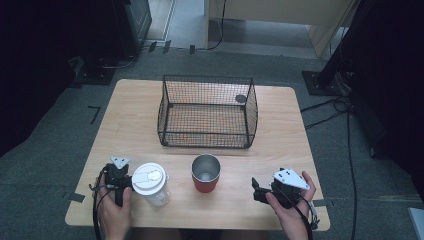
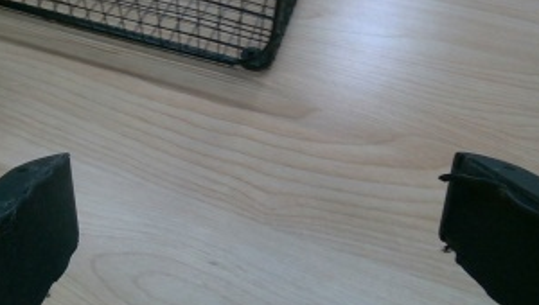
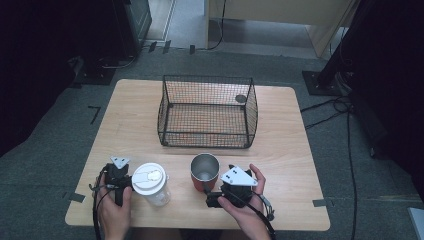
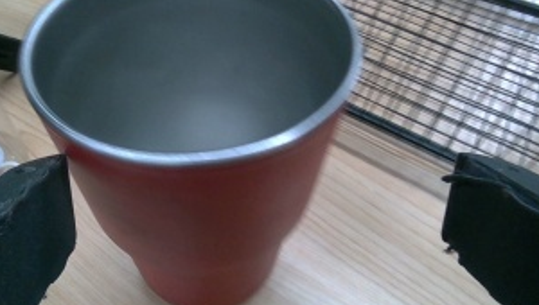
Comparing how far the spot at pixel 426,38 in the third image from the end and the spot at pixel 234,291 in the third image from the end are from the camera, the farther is the spot at pixel 426,38 in the third image from the end.
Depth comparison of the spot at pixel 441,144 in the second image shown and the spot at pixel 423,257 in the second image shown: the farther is the spot at pixel 441,144 in the second image shown.
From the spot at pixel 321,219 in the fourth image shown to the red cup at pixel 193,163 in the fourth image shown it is 15 cm.
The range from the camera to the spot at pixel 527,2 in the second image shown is 34 cm.
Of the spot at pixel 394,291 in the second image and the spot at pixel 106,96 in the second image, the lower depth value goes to the spot at pixel 394,291 in the second image.
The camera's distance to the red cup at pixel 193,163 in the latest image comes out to 8 cm.
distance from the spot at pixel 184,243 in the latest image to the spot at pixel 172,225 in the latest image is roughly 1 cm
